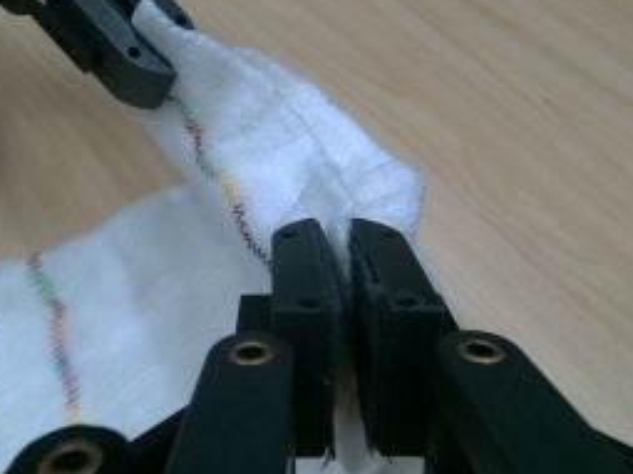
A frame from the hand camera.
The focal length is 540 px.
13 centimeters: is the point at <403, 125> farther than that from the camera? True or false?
true
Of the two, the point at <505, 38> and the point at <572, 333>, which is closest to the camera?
the point at <572, 333>
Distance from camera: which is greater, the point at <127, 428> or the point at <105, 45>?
the point at <127, 428>
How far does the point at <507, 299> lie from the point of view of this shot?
21.0 centimeters
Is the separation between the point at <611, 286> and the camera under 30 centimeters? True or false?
true
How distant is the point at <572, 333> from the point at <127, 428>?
15.9 centimeters
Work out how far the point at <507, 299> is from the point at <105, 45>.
16.5 centimeters
